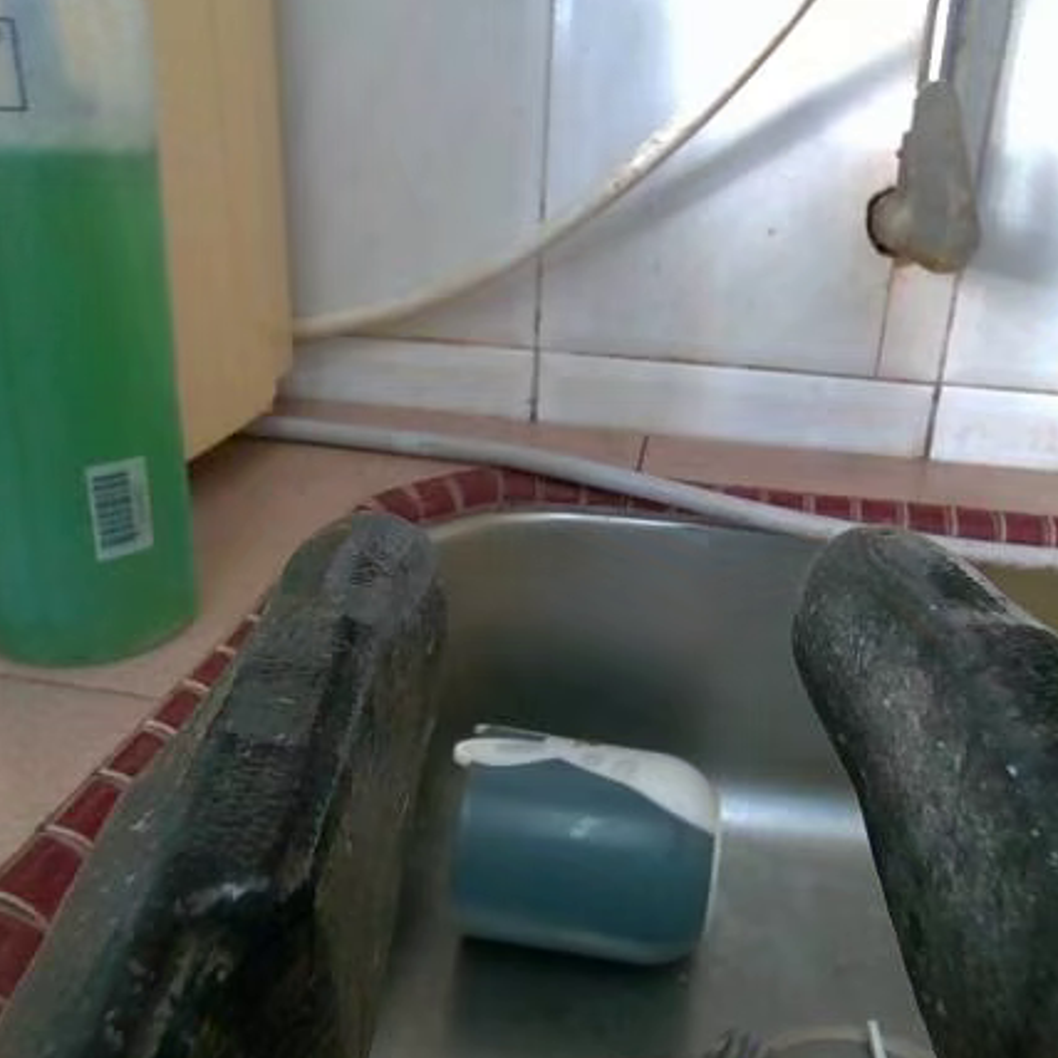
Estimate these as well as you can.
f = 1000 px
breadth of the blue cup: 9.3 centimeters
